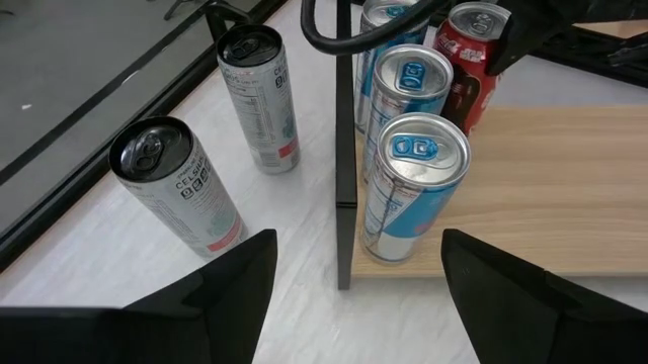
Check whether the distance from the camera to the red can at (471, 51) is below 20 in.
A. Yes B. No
A.
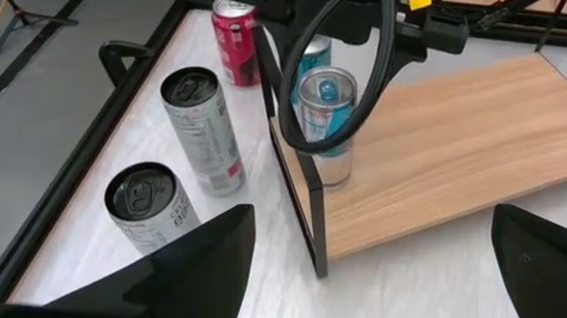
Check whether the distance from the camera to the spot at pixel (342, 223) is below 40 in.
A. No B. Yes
B.
